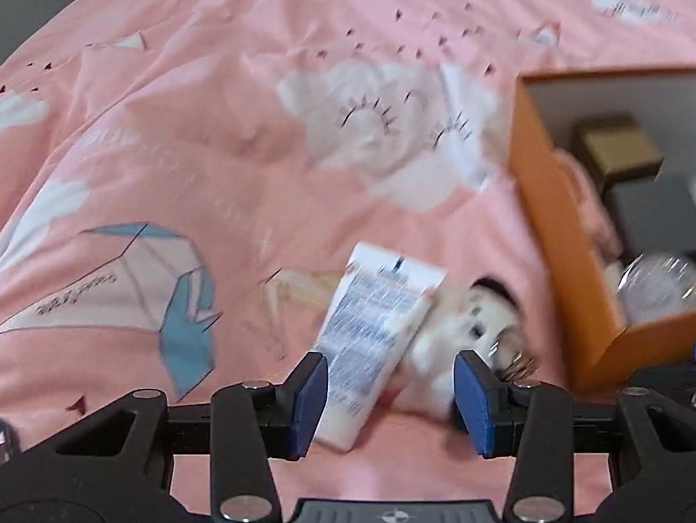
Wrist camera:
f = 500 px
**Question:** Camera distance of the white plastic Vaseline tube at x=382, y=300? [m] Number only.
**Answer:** 0.277

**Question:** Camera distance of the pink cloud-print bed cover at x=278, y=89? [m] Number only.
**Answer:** 0.434

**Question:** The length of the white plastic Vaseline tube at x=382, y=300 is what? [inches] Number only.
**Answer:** 4.5

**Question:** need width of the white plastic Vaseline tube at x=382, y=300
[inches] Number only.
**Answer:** 1.8

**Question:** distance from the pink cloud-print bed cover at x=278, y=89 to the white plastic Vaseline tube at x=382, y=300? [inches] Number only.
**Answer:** 10.0

